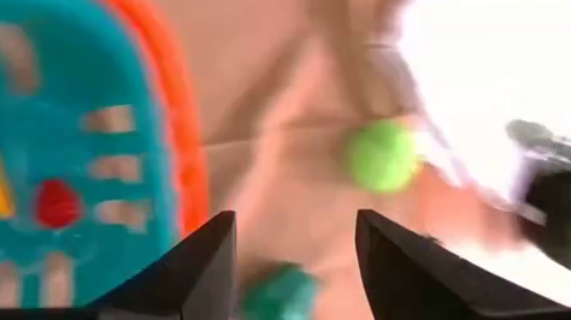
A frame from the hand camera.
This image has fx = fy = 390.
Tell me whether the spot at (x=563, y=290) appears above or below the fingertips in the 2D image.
below

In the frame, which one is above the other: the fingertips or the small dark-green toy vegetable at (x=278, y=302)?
the fingertips

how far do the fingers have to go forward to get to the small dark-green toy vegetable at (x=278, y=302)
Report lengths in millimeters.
around 102 millimeters

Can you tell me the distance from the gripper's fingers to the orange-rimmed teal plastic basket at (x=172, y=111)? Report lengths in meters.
around 0.080 meters

